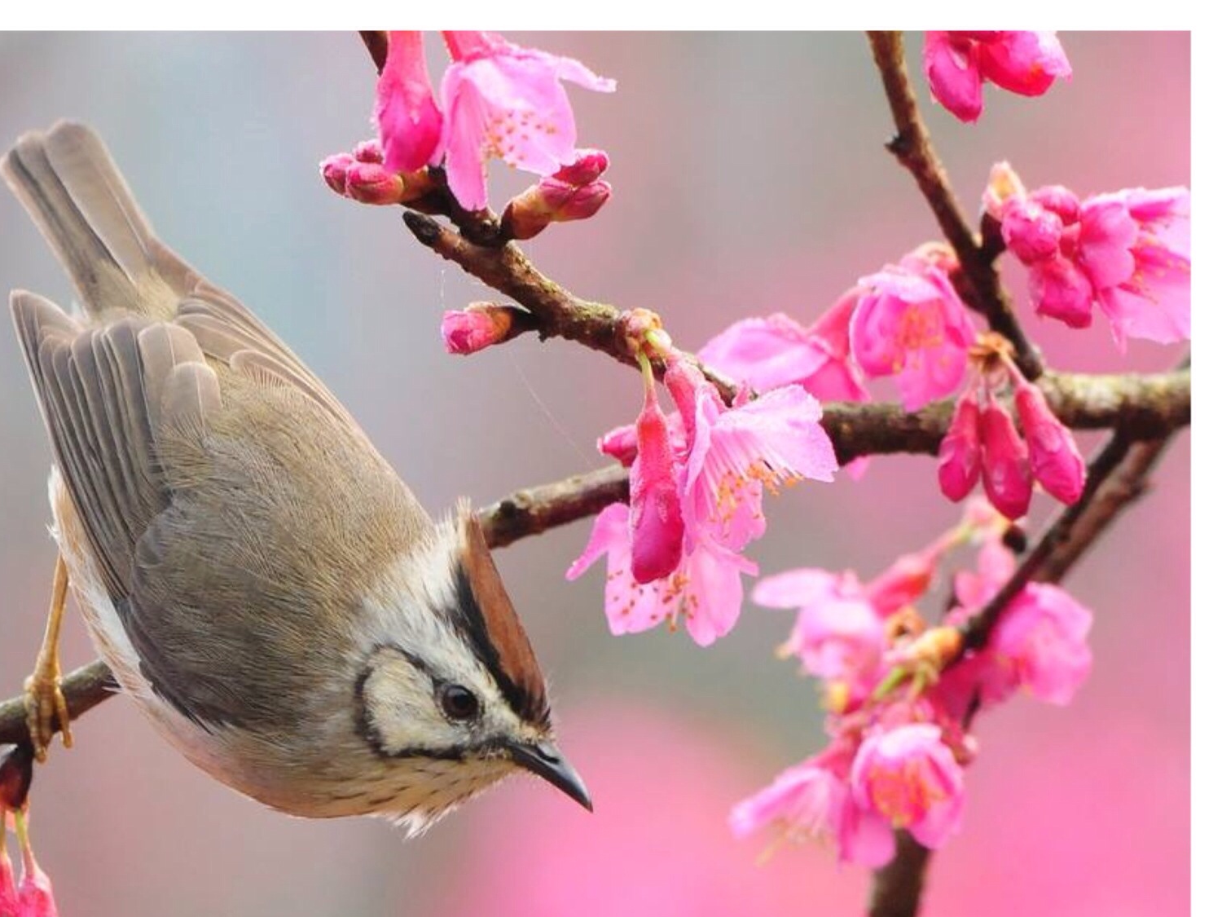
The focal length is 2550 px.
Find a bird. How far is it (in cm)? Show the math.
Location: (252, 539)
Opposite edges: (0, 166), (448, 810)
Span in pixels = sqrt((448 - 0)**2 + (810 - 166)**2) = 784 px
Actual span ~ 12.2 cm
Depth = focal length * actual span / span in pixels = 2550 * 12.2 / 784 = 39.7 cm
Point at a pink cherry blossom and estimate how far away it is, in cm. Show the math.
Location: (1101, 254)
Opposite edges: (986, 197), (1188, 297)
Span in pixels = sqrt((1188 - 986)**2 + (297 - 197)**2) = 225 px
Actual span ~ 3.1 cm
Depth = focal length * actual span / span in pixels = 2550 * 3.1 / 225 = 35.1 cm
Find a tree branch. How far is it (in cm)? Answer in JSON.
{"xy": [505, 524], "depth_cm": 36.3}
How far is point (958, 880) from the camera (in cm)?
52.5
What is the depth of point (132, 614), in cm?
39.8
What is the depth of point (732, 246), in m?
0.530
